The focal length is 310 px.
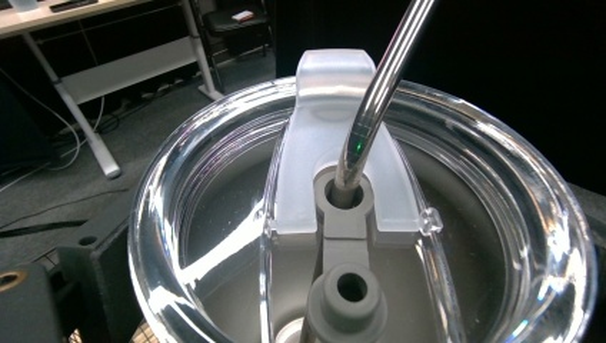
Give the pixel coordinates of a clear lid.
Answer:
(358, 215)

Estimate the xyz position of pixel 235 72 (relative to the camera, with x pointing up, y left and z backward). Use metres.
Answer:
(0.706, 0.482, -2.195)

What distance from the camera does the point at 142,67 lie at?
5.614 feet

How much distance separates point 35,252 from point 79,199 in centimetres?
27.6

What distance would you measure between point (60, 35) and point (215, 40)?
3.087 feet

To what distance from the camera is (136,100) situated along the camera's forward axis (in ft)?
6.663

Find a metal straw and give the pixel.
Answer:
[379,92]

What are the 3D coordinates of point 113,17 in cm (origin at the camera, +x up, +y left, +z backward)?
(79.2, 97.4, -158.1)

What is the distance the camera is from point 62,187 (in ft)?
4.864

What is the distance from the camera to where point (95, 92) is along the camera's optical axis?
161.3cm

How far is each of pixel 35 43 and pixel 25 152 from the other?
48.8 centimetres

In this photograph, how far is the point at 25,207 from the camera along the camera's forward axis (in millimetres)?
1400

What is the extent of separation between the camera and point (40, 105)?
5.122 feet

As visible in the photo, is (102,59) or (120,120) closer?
(102,59)

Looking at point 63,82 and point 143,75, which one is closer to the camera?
point 63,82

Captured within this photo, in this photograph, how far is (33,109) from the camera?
1555mm

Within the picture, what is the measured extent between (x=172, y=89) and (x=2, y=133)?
0.981 meters

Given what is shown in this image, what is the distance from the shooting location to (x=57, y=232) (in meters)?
1.286
